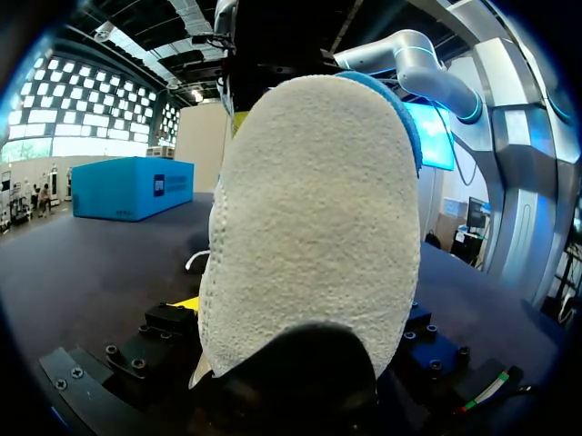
<question>Which object has the greater depth, the point at x=202, y=67 or the point at x=159, y=331? Answer in a sentence.</question>
<answer>Between the point at x=159, y=331 and the point at x=202, y=67, the one that lies farther from the camera is the point at x=202, y=67.</answer>
<question>Which of the point at x=155, y=100 and the point at x=335, y=228 is at the greater distance from the camera? Answer in a sentence.</question>
<answer>Comparing the point at x=155, y=100 with the point at x=335, y=228, the object at greater depth is the point at x=155, y=100.</answer>
<question>Note to self: check how much farther the point at x=161, y=120 is from the camera than the point at x=192, y=195. [mm] Answer in a sentence.</question>
<answer>Subtracting the depth of the point at x=192, y=195 from that of the point at x=161, y=120 gives 4183 millimeters.</answer>
<question>Would you say the point at x=146, y=218 lies more than 200 millimeters from where the camera is? Return a boolean.</question>
<answer>true</answer>
<question>Report the point-to-point distance between the point at x=202, y=67 and the point at x=192, y=195. [mm] Answer in a sentence.</question>
<answer>Going straight from the point at x=202, y=67 to the point at x=192, y=195 covers 618 millimeters.</answer>
